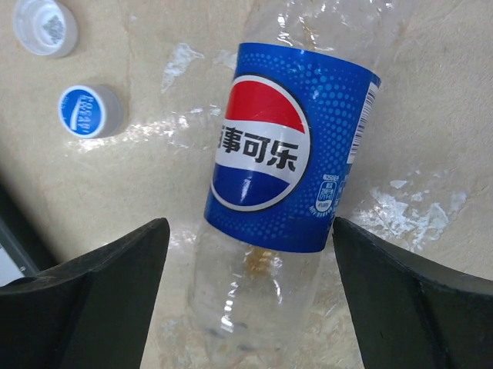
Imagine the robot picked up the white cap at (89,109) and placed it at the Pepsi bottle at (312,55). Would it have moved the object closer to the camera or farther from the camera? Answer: closer
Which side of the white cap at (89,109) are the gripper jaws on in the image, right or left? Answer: right
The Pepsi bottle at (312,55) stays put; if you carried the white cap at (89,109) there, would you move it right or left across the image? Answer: right
